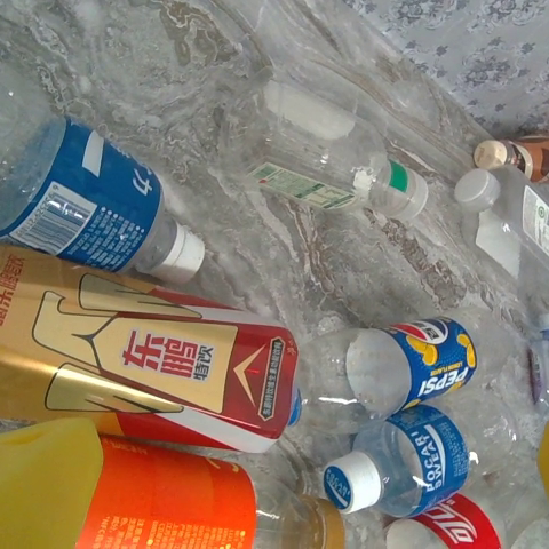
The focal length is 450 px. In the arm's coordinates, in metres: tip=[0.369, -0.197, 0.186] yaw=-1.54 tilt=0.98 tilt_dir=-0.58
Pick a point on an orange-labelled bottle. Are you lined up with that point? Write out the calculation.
Orange-labelled bottle: pixel (169, 503)
Going straight down, the gripper lands at: (133, 430)
Offset right in the image ≈ 0.016 m
Offset up in the image ≈ -0.028 m
Image right, in the arm's axes = (cos(yaw), sin(yaw)) = (cos(-1.54), sin(-1.54)) = (0.031, -1.000)
Image up, in the arm's axes = (-sin(yaw), cos(yaw)) = (1.000, 0.031)
Move = offset right · image right + offset up · image up = 0.016 · (0.031, -1.000) + (-0.028) · (1.000, 0.031) = (-0.028, -0.017) m
New position = tip + move = (0.369, -0.197) + (-0.028, -0.017) = (0.341, -0.214) m
Length of the move = √((-0.028)² + (-0.017)²) = 0.033 m
Lined up (within 0.02 m)? 0.033 ≥ 0.02, so no
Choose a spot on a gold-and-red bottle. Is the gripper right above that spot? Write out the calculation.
Gold-and-red bottle: pixel (135, 367)
Going straight down, the gripper lands at: (133, 430)
Offset right in the image ≈ -0.005 m
Offset up in the image ≈ 0.023 m
Image right, in the arm's axes = (cos(yaw), sin(yaw)) = (cos(-1.54), sin(-1.54)) = (0.031, -1.000)
Image up, in the arm's axes = (-sin(yaw), cos(yaw)) = (1.000, 0.031)
Move = offset right · image right + offset up · image up = -0.005 · (0.031, -1.000) + 0.023 · (1.000, 0.031) = (0.023, 0.006) m
New position = tip + move = (0.369, -0.197) + (0.023, 0.006) = (0.392, -0.191) m
Length of the move = √(0.023² + 0.006²) = 0.024 m
Lined up (within 0.02 m)? 0.024 ≥ 0.02, so no
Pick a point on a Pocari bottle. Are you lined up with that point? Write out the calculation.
Pocari bottle: pixel (416, 456)
Going straight down, the gripper lands at: (133, 430)
Offset right in the image ≈ 0.168 m
Offset up in the image ≈ -0.018 m
Image right, in the arm's axes = (cos(yaw), sin(yaw)) = (cos(-1.54), sin(-1.54)) = (0.031, -1.000)
Image up, in the arm's axes = (-sin(yaw), cos(yaw)) = (1.000, 0.031)
Move = offset right · image right + offset up · image up = 0.168 · (0.031, -1.000) + (-0.018) · (1.000, 0.031) = (-0.013, -0.169) m
New position = tip + move = (0.369, -0.197) + (-0.013, -0.169) = (0.356, -0.366) m
Length of the move = √((-0.013)² + (-0.169)²) = 0.169 m
Lined up (within 0.02 m)? 0.169 ≥ 0.02, so no
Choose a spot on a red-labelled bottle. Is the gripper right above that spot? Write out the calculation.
Red-labelled bottle: pixel (460, 525)
Going straight down, the gripper lands at: (133, 430)
Offset right in the image ≈ 0.219 m
Offset up in the image ≈ -0.064 m
Image right, in the arm's axes = (cos(yaw), sin(yaw)) = (cos(-1.54), sin(-1.54)) = (0.031, -1.000)
Image up, in the arm's axes = (-sin(yaw), cos(yaw)) = (1.000, 0.031)
Move = offset right · image right + offset up · image up = 0.219 · (0.031, -1.000) + (-0.064) · (1.000, 0.031) = (-0.057, -0.221) m
New position = tip + move = (0.369, -0.197) + (-0.057, -0.221) = (0.312, -0.418) m
Length of the move = √((-0.057)² + (-0.221)²) = 0.228 m
Lined up (within 0.02 m)? 0.228 ≥ 0.02, so no
